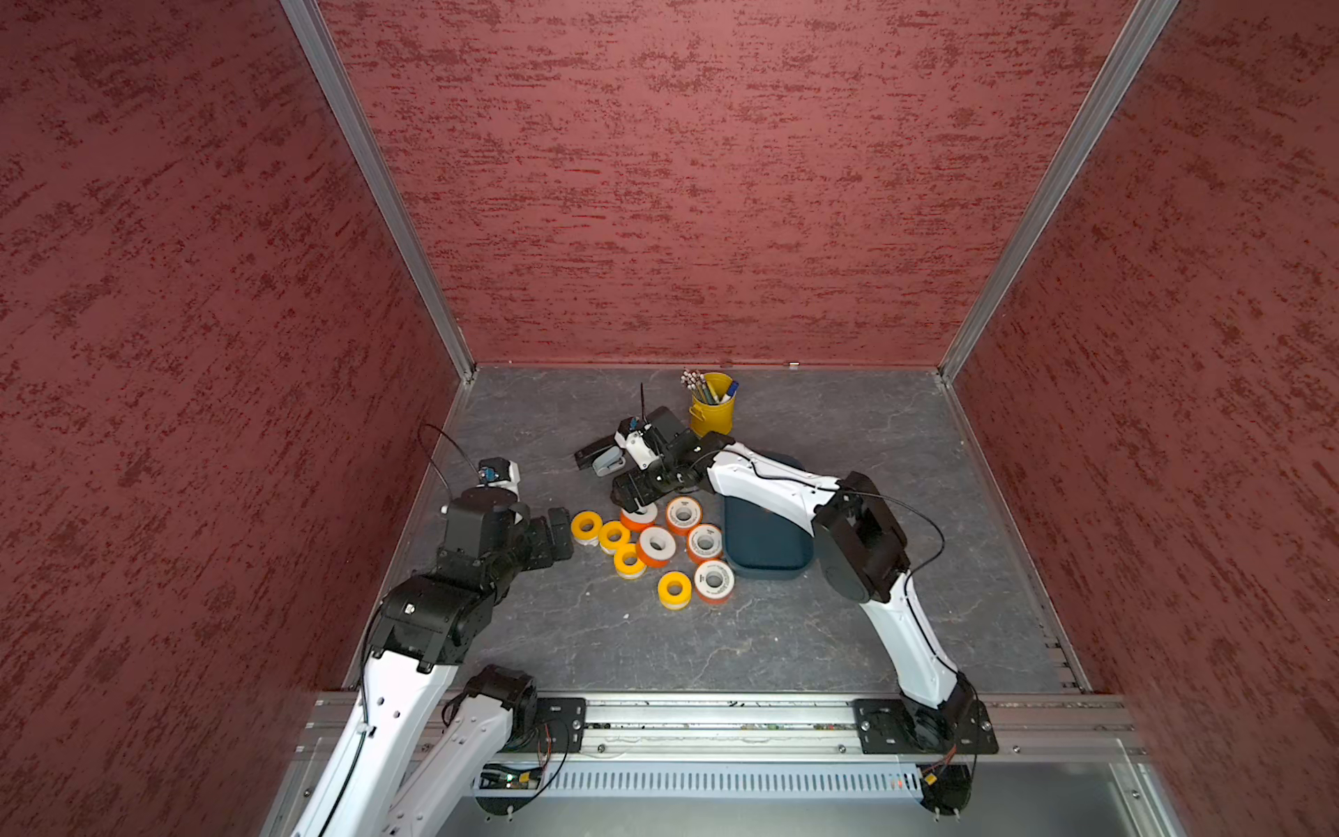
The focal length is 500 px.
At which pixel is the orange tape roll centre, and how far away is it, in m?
(656, 545), 0.921 m
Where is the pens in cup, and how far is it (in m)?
(694, 380), 0.978 m
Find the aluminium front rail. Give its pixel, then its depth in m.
(616, 727), 0.766 m
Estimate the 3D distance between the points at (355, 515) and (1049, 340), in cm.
127.1
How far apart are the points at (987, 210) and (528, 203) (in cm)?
86.6
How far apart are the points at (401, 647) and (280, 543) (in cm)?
40.3
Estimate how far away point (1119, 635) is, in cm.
78.6
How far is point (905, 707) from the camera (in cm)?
68.7
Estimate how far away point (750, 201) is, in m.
0.935
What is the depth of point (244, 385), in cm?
64.0
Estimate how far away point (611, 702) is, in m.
0.787
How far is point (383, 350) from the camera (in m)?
0.939
